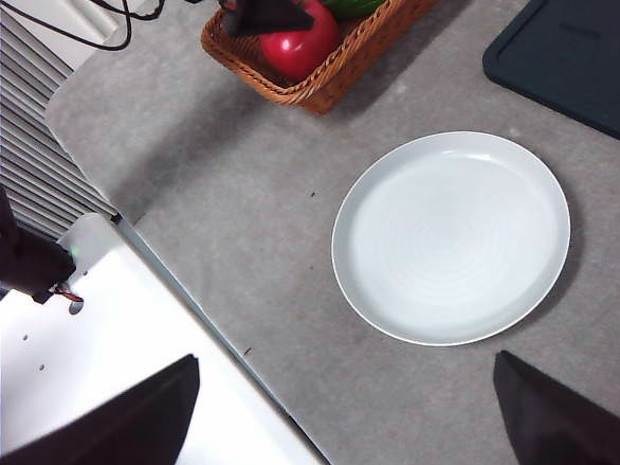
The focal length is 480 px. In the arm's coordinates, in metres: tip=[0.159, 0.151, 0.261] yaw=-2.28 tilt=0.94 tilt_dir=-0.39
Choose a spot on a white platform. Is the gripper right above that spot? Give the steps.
White platform: at (90, 355)
Where the gripper would land: (483, 460)
Error right in the image ≈ -0.372 m
Error up in the image ≈ 0.105 m
Image right, in the arm's axes = (cos(yaw), sin(yaw)) = (cos(-2.28), sin(-2.28)) = (-0.651, -0.759)
Image up, in the arm's axes = (-sin(yaw), cos(yaw)) = (0.759, -0.651)
Move = error right × image right + error up × image up = -0.372 × (-0.651, -0.759) + 0.105 × (0.759, -0.651) = (0.322, 0.214) m
New position = tip + move = (0.159, 0.151) + (0.322, 0.214) = (0.481, 0.365) m
Distance to move = √(0.322² + 0.214²) = 0.387 m
Lined up (within 0.02 m)? 0.387 ≥ 0.02, so no
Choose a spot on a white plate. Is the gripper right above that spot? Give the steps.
White plate: at (452, 236)
Where the gripper would land: (483, 460)
Error right in the image ≈ -0.002 m
Error up in the image ≈ 0.166 m
Image right, in the arm's axes = (cos(yaw), sin(yaw)) = (cos(-2.28), sin(-2.28)) = (-0.651, -0.759)
Image up, in the arm's axes = (-sin(yaw), cos(yaw)) = (0.759, -0.651)
Move = error right × image right + error up × image up = -0.002 × (-0.651, -0.759) + 0.166 × (0.759, -0.651) = (0.127, -0.107) m
New position = tip + move = (0.159, 0.151) + (0.127, -0.107) = (0.286, 0.044) m
Distance to move = √(0.127² + (-0.107)²) = 0.166 m
Lined up (within 0.02 m)? 0.166 ≥ 0.02, so no
